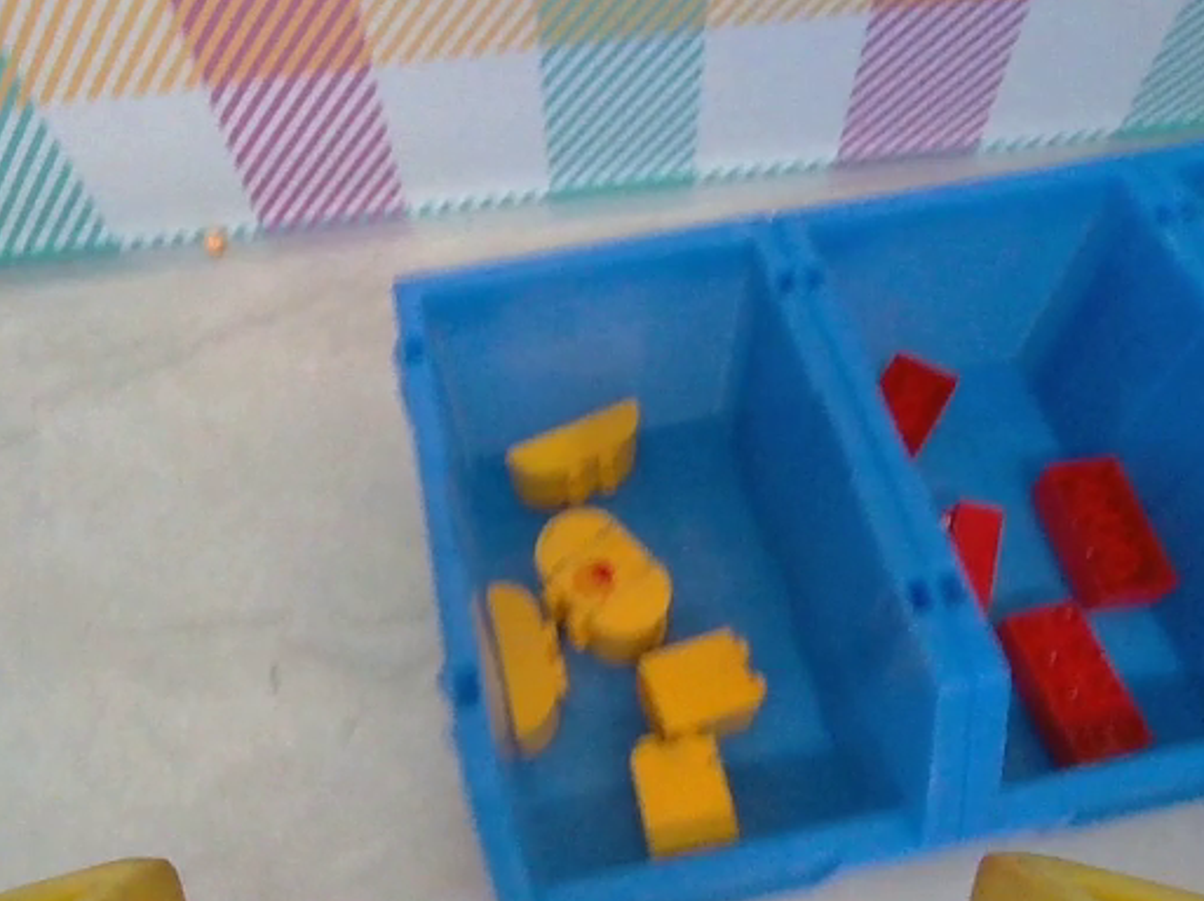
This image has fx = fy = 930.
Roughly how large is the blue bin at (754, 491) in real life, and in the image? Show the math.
Physical span ≈ 24.2 cm
Opposite edges: (635, 242), (746, 894)
Span in the image = √((746 − 635)² + (894 − 242)²) = 661 px
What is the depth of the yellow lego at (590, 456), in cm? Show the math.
Physical span ≈ 5.8 cm
Opposite edges: (514, 487), (634, 439)
Span in the image = √((634 − 514)² + (487 − 439)²) = 129 px
Distance = focal length × physical span / span in the image = 930 × 5.8 / 129 = 41.8 cm
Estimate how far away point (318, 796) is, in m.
0.374
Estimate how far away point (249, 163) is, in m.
0.515
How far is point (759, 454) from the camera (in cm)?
40.4
